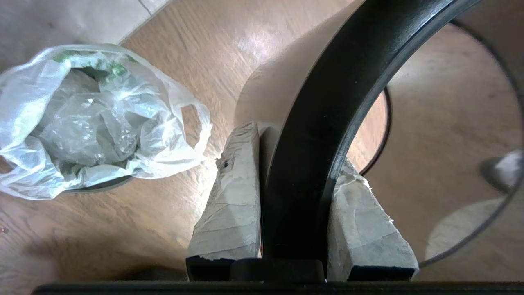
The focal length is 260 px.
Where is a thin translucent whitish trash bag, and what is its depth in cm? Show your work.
Location: (91, 103)
Opposite edges: (84, 45), (110, 180)
Size in pixels = √((110 − 84)² + (180 − 45)²) = 137 px
True size ≈ 19.2 cm
Distance from the camera = focal length × true size / size in pixels = 260 × 19.2 / 137 = 36.4 cm
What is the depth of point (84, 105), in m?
0.37
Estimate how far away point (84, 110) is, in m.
0.37
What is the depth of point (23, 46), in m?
0.54
